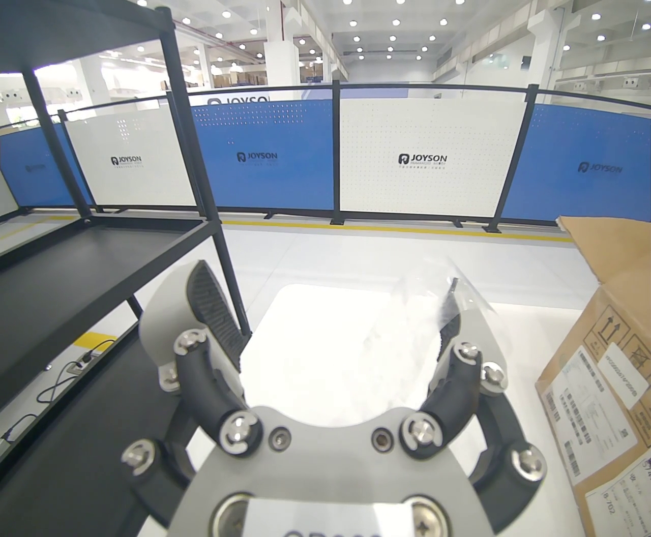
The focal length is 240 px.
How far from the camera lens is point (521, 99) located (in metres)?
1.778

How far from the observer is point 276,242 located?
82.54 inches

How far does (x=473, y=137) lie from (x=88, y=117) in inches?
141.25

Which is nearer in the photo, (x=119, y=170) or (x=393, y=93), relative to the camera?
(x=393, y=93)

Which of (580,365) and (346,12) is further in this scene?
(346,12)

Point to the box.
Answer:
[600, 346]

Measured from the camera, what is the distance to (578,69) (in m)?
2.669

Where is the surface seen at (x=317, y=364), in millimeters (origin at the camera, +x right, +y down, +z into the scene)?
(-20, 133, 339)

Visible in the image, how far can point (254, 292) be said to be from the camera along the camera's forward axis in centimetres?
151.4

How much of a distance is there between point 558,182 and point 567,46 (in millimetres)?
2514

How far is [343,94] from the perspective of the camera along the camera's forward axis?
1.926m

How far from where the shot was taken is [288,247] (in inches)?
79.84

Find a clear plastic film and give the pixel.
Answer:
(426, 296)

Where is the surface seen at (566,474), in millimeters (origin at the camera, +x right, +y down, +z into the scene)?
(238, 208, 213)

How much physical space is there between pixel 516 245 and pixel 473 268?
2.143 feet

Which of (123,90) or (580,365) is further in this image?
(123,90)

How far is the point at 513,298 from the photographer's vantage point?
143.3cm

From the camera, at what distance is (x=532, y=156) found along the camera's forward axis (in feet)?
6.336

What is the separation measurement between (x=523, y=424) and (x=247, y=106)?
2539 millimetres
